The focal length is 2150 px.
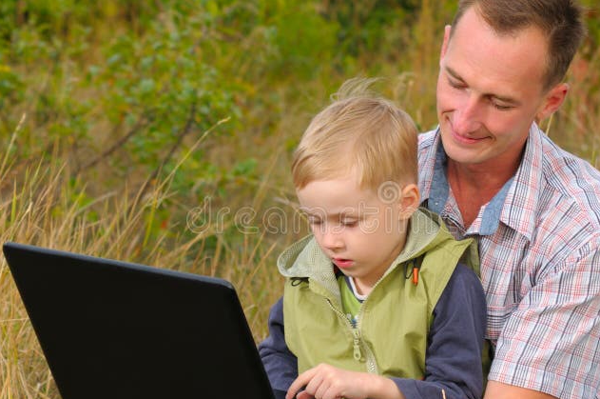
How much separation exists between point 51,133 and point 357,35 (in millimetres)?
7633

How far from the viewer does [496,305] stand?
5.86m

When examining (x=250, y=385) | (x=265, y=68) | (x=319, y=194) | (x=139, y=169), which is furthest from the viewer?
(x=265, y=68)

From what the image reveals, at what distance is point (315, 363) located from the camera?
5788mm

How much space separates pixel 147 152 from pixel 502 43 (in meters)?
5.13

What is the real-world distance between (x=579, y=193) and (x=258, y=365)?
64.9 inches

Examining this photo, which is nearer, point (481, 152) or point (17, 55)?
point (481, 152)

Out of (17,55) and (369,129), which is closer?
(369,129)

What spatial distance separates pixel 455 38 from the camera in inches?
239

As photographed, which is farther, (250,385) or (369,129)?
(369,129)

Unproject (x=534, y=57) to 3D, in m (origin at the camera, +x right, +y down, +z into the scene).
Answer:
(0.65, -0.39, 5.91)

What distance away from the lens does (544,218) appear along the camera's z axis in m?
5.89

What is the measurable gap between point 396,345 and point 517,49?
927 mm

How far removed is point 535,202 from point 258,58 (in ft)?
26.0

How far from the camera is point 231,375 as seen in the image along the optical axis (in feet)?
15.2

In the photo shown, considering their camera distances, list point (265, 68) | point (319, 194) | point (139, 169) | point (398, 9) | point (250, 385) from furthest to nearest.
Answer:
point (398, 9) → point (265, 68) → point (139, 169) → point (319, 194) → point (250, 385)

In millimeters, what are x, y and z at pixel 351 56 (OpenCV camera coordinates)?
(418, -1162, 17531)

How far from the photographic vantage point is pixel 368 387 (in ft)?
16.9

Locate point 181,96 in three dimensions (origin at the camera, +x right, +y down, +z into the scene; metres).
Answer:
(-0.58, -0.50, 10.43)

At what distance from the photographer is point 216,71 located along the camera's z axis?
10.6 metres

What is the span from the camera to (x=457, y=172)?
640cm

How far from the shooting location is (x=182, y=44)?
36.6ft

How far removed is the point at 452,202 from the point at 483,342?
711 millimetres
